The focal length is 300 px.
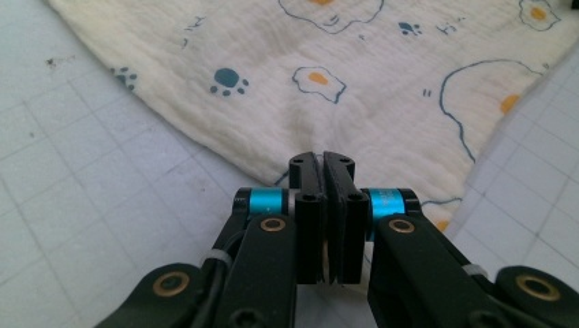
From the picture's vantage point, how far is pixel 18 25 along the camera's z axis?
156 millimetres

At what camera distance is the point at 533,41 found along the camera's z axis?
0.602 feet

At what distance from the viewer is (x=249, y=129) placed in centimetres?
13.4

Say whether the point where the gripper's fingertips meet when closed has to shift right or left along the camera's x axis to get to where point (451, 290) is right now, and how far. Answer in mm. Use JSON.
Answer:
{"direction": "right", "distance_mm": 19}

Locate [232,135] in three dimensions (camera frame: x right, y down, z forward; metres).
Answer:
(-0.025, -0.012, 0.131)

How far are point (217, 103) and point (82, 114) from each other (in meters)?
0.059

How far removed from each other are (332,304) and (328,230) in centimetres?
3.2

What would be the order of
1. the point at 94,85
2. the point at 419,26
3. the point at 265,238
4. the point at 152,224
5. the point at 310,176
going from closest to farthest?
1. the point at 265,238
2. the point at 310,176
3. the point at 152,224
4. the point at 94,85
5. the point at 419,26

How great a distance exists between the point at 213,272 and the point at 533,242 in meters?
0.125

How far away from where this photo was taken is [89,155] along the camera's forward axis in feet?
0.397

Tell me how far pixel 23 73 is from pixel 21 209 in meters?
0.074

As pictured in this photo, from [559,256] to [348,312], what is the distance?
87 mm

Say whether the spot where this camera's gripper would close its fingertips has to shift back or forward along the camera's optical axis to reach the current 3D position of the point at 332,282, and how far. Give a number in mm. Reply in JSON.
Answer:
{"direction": "back", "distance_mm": 24}

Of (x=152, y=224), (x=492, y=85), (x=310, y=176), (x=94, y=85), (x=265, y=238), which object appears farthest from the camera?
(x=492, y=85)

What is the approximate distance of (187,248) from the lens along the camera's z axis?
10.6 centimetres

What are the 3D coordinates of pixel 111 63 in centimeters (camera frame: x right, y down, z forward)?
(-9.0, -5.0, 14.7)

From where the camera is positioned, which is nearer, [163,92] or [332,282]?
[332,282]

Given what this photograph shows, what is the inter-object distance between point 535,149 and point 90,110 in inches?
8.18

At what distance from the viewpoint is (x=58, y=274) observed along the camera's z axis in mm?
98

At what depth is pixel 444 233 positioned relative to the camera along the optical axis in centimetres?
11.6

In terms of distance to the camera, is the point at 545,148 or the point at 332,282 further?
the point at 545,148

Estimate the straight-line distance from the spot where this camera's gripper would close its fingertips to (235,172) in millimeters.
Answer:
33

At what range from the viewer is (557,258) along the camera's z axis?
0.114 m

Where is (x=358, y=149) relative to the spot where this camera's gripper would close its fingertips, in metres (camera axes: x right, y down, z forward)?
(0.021, -0.014, 0.019)

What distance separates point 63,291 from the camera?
9.6 centimetres

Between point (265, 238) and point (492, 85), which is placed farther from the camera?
point (492, 85)

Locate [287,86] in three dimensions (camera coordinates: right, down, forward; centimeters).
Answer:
(-0.1, -3.9, 14.9)
